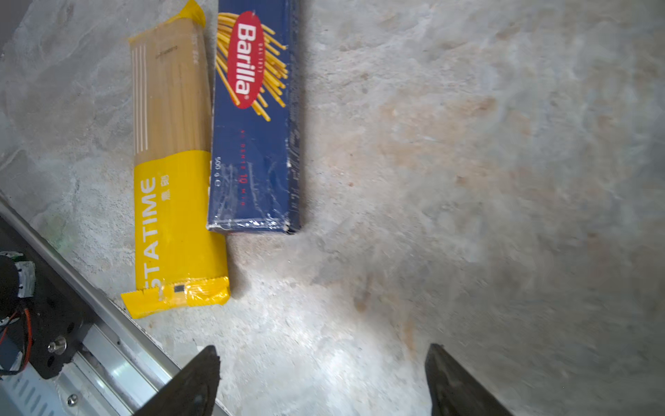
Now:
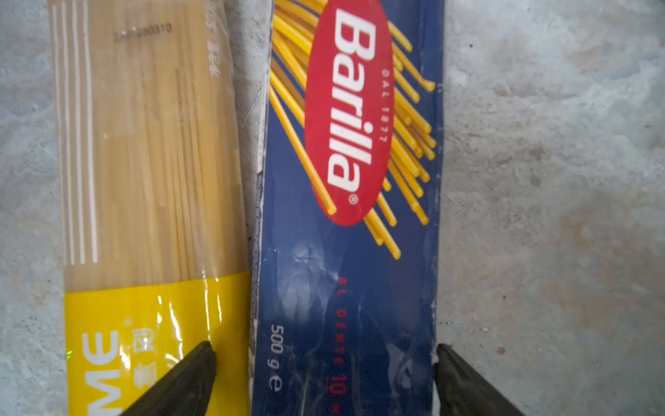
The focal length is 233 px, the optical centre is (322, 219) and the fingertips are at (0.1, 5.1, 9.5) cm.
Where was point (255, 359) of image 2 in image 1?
[210, 177]
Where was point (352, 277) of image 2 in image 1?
[247, 130]
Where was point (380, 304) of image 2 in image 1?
[260, 141]
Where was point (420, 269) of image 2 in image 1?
[280, 125]
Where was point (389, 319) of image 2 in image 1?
[265, 146]
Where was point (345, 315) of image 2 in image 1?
[245, 146]
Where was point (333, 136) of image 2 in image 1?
[238, 73]
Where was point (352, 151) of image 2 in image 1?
[246, 78]
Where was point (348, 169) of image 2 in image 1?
[244, 85]
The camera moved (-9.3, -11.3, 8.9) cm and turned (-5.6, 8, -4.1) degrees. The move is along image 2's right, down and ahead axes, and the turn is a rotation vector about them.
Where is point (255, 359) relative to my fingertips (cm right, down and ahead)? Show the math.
Match in image 1: (210, 177)
Lens distortion: small
Without the rotation = (210, 177) rotated by (5.6, -8, 4.1) degrees = (168, 138)
Shift in y = 138 - 359 = -221 px
Pixels from centre = 138 - 219 = -81 px
Depth = (focal length * move down - pixels from centre * move ahead) / shift = (233 * (-11.3) - (-81) * 8.9) / (-221) = (-2632.9 - (-720.9)) / (-221) = -1912 / (-221) = 8.7 cm
Right of the camera: about -2.5 cm
Down from the camera: about 4.8 cm
Offset = (right, down, depth) - fingertips = (-2.5, 4.8, 8.7) - (0.1, 5.1, 9.5) = (-2.6, -0.3, -0.8) cm
Between the fingers? maybe
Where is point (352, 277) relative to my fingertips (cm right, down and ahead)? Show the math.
Match in image 1: (247, 130)
Lens distortion: small, but non-square pixels can throw off triangulation
Depth: about 8.8 cm
Right of the camera: about 1.1 cm
Down from the camera: about 2.0 cm
Offset = (right, down, depth) - fingertips = (1.1, 2.0, 8.8) - (0.1, 5.1, 9.5) = (1.0, -3.1, -0.7) cm
Between the fingers? no
